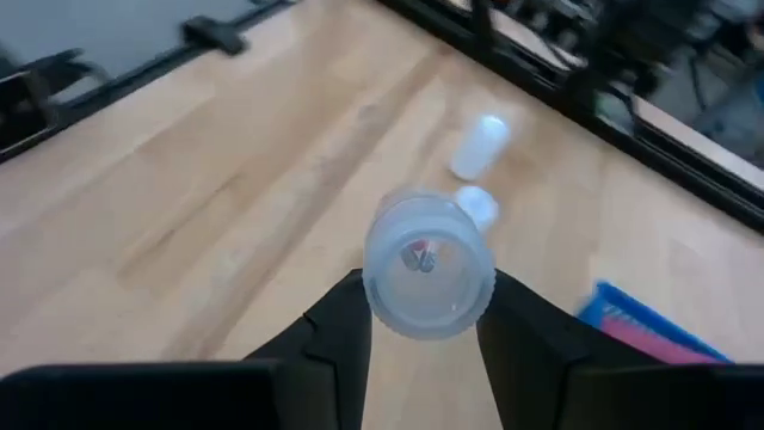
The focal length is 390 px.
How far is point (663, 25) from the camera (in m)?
0.40
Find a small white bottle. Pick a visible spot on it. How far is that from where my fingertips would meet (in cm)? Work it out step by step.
Where the fingertips would meet: pixel (424, 283), depth ≈ 10.9 cm
Small white bottle: pixel (479, 151), depth ≈ 36.0 cm
Ahead = object depth − fingertip depth = 36.0 − 10.9 = 25.1 cm
Right of the fingertips ≈ 7.6 cm
Down from the fingertips ≈ -8.0 cm
Straight-line distance = √(ahead² + right² + down²) = √(25.1² + 7.6² + (-8.0)²) = 27.4 cm
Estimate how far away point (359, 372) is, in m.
0.08
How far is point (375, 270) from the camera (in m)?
0.09
